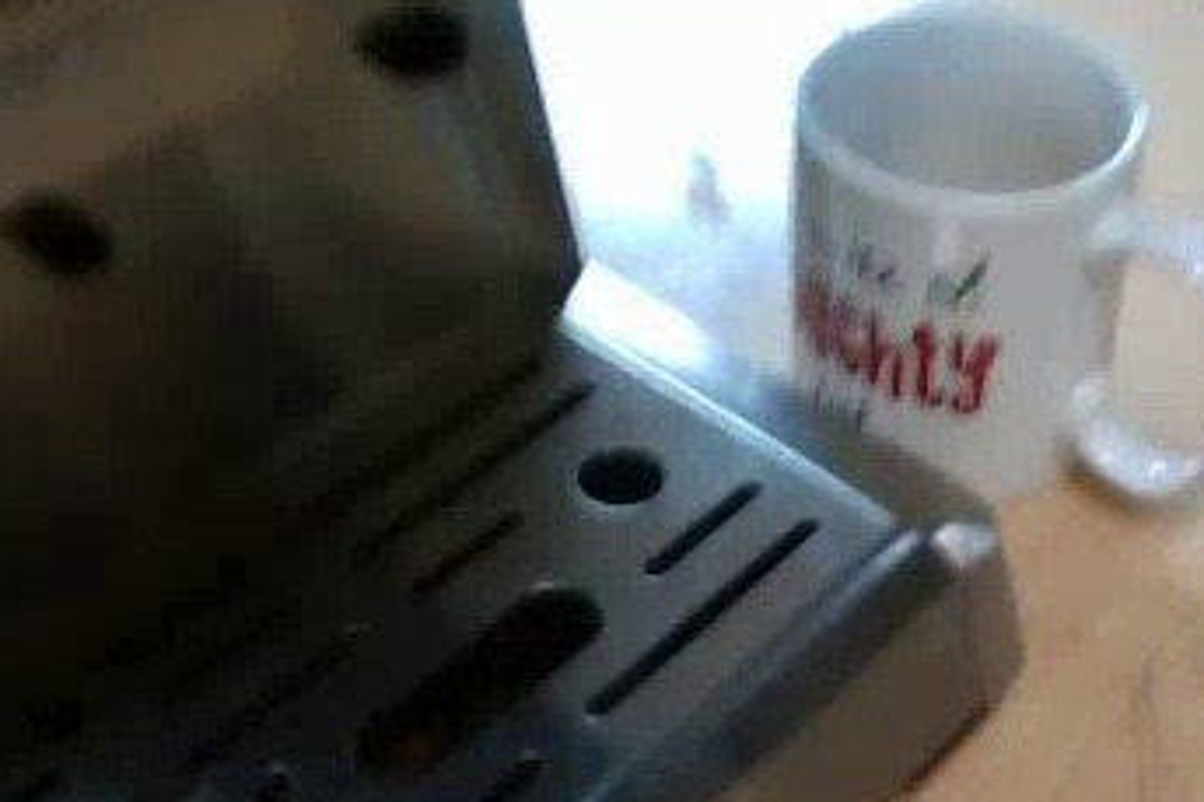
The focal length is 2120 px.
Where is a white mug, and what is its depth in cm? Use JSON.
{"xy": [967, 218], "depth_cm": 44.9}
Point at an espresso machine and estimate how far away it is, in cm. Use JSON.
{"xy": [299, 639], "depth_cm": 40.0}
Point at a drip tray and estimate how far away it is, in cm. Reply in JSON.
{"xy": [603, 646], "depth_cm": 40.0}
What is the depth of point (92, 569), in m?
0.41
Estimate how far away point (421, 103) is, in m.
0.42
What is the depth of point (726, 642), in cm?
40.2
